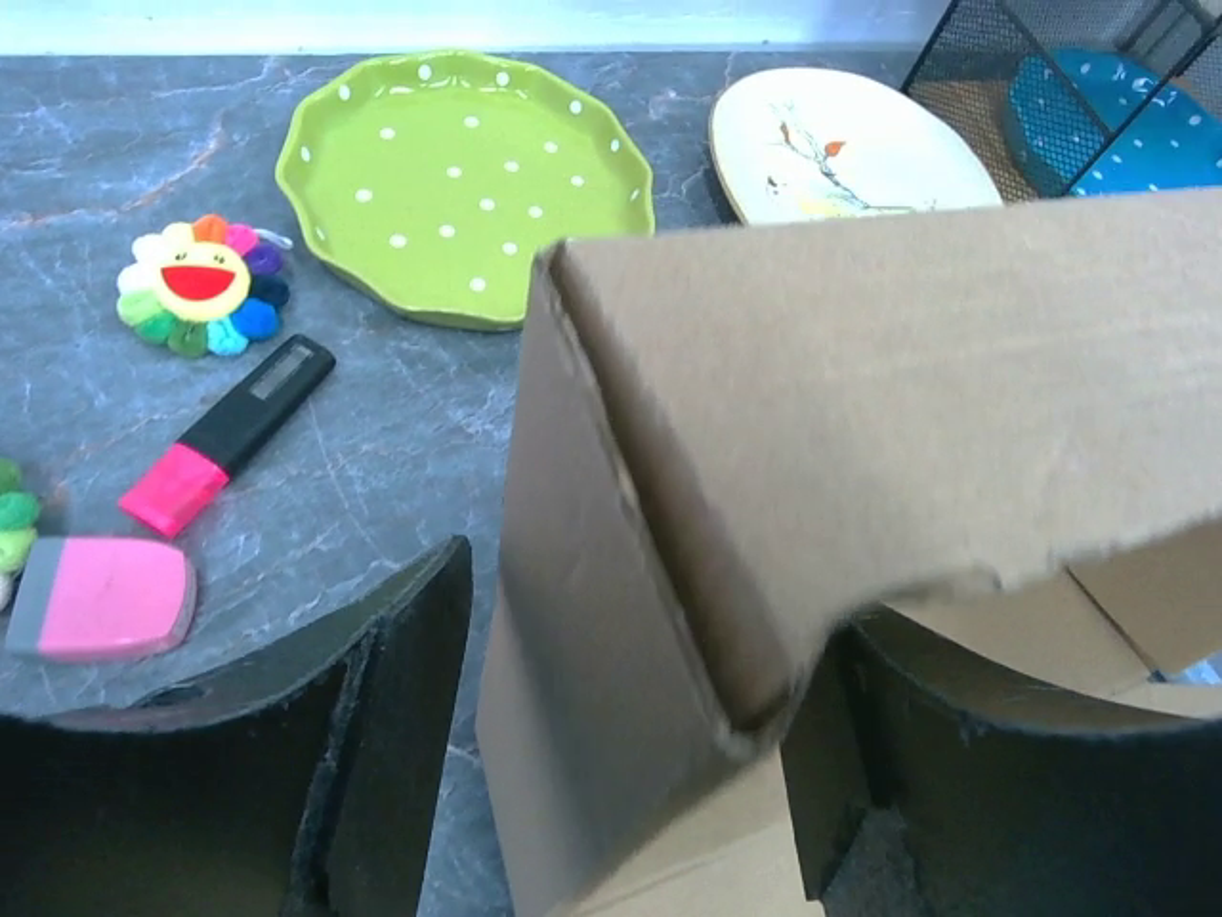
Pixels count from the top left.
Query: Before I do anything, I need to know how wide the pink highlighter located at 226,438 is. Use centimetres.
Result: Approximately 2.6cm.
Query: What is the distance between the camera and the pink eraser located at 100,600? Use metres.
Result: Approximately 0.264m.
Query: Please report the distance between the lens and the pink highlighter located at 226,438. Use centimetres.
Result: Approximately 30.8cm.
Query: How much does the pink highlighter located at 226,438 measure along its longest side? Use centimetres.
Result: Approximately 10.3cm.
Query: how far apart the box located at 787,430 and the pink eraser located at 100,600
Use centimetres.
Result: Approximately 27.8cm.
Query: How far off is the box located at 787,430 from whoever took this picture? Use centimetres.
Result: Approximately 8.3cm.
